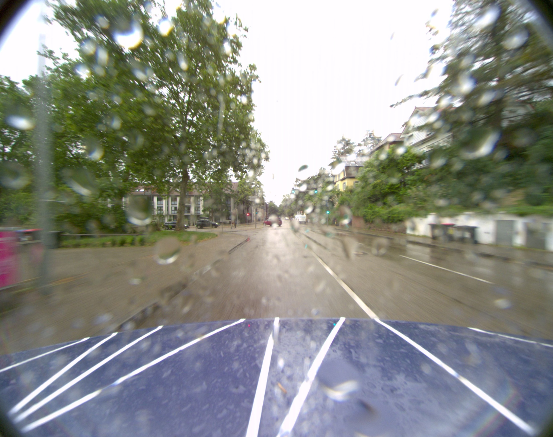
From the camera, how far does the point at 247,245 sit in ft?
39.1

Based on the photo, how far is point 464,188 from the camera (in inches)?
442

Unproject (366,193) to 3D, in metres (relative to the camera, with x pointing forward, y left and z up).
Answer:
(29.86, -13.72, 4.16)

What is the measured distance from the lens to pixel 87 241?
1156 cm

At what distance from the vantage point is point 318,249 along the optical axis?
31.7ft

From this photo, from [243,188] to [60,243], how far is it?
4467 centimetres

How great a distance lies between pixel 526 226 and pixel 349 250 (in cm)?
748

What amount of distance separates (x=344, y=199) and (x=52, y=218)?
102 ft

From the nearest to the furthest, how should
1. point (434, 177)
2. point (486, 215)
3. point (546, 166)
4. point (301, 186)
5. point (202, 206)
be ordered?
point (546, 166), point (486, 215), point (434, 177), point (202, 206), point (301, 186)

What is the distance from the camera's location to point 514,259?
23.3 feet

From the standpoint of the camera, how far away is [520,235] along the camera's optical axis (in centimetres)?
858

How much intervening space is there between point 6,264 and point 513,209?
60.0ft

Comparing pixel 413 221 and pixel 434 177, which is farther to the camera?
pixel 434 177

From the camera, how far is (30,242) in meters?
3.53

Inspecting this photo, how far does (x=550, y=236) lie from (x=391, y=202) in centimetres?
1500

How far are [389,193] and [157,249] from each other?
2377 centimetres

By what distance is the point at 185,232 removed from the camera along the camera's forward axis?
17.2 metres

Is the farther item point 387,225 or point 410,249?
point 387,225

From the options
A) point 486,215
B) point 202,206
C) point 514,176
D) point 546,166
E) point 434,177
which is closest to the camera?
point 546,166

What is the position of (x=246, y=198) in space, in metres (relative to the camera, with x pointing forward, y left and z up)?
(55.39, 9.01, 6.25)

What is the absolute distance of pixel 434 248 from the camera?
1026 cm

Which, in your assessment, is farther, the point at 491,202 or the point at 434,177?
the point at 434,177

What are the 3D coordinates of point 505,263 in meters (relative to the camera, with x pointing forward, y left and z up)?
(7.06, -8.31, -1.54)
